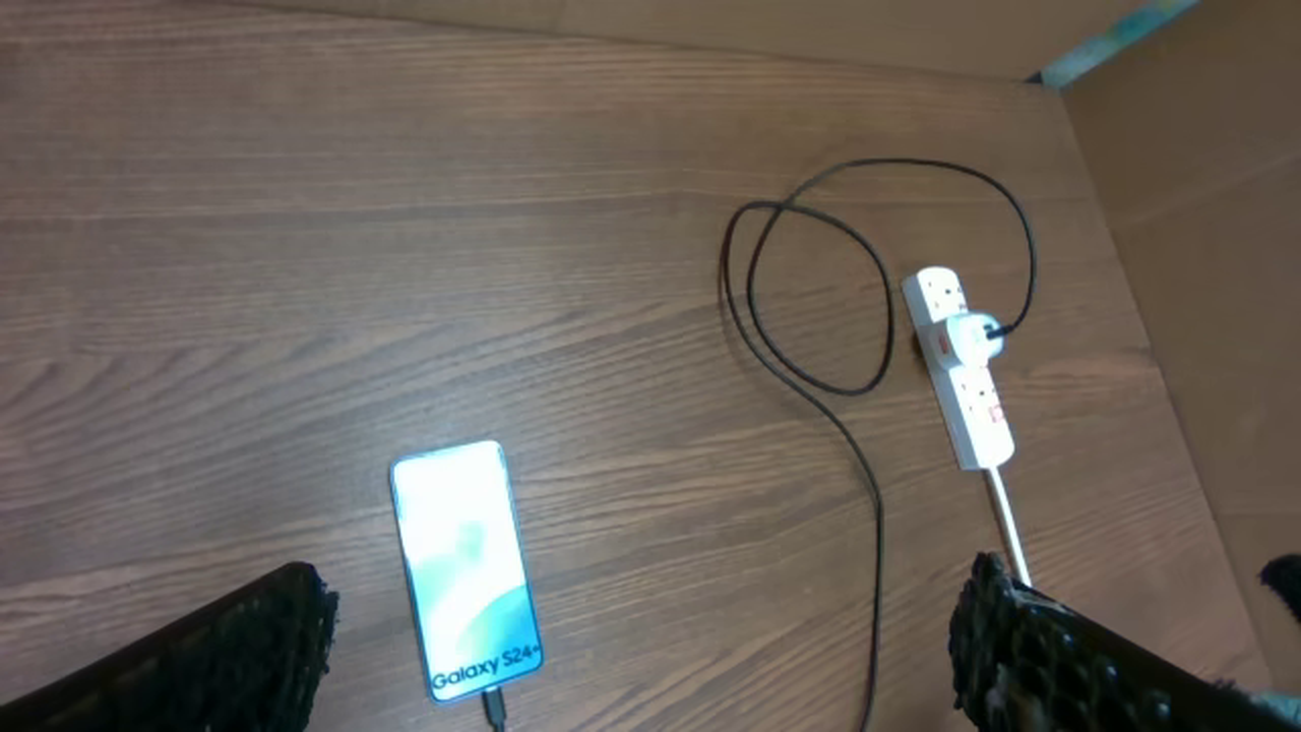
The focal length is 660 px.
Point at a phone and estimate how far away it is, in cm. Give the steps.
Pixel: (468, 578)
Edges: (442, 449), (488, 686)
Span in pixels = √((488 - 442)² + (686 - 449)²) = 241 px
Real span ≈ 15.9 cm
Distance from the camera = focal length · real span / span in pixels = 660 · 15.9 / 241 = 43.5 cm
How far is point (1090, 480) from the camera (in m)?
0.744
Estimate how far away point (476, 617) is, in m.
0.436
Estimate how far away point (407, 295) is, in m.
0.476
